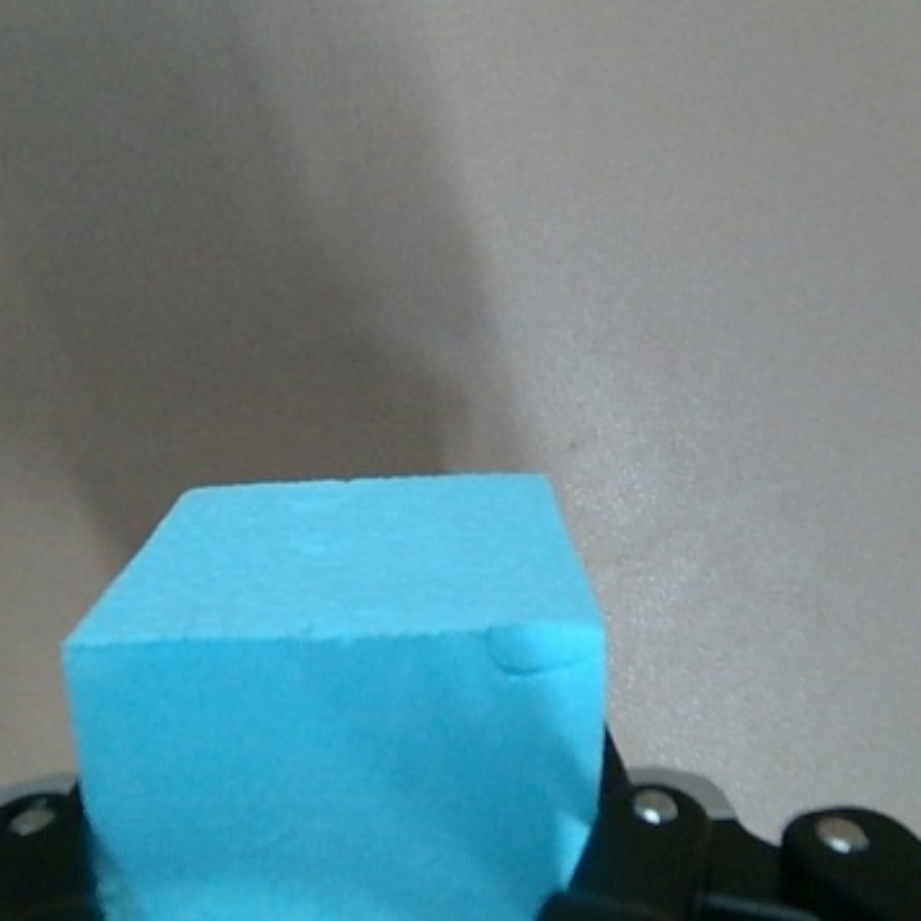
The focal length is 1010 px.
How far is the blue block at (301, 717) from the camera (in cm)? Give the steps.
Physical size ≈ 5.8 cm
Opposite edges: (73, 717), (604, 717)
Apparent size = 604 - 73 = 531 px
Depth = focal length · physical size / apparent size = 1010 · 5.8 / 531 = 11.0 cm
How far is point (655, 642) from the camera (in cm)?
21.8
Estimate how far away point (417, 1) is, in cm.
20.3
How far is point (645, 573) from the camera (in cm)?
21.7
